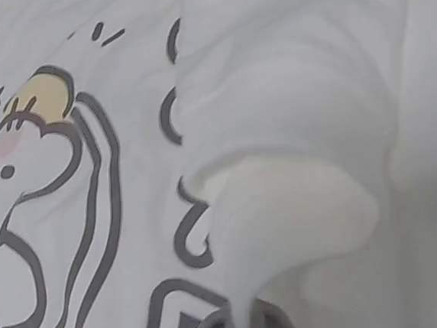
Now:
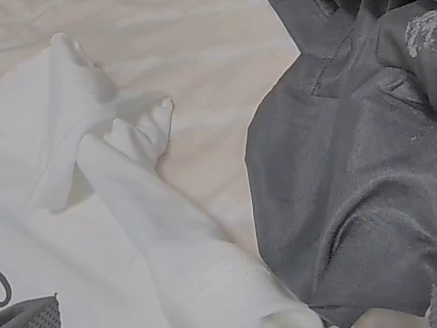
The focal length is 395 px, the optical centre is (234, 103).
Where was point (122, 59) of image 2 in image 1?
out of view
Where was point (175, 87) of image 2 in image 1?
out of view
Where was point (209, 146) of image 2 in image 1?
out of view
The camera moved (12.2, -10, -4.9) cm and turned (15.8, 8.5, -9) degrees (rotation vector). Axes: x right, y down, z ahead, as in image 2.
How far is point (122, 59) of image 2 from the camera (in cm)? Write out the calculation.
Match in image 1: out of view, so can't triangulate
Depth: about 34.9 cm
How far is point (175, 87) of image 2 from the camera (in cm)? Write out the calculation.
Match in image 1: out of view, so can't triangulate
Depth: about 30.5 cm
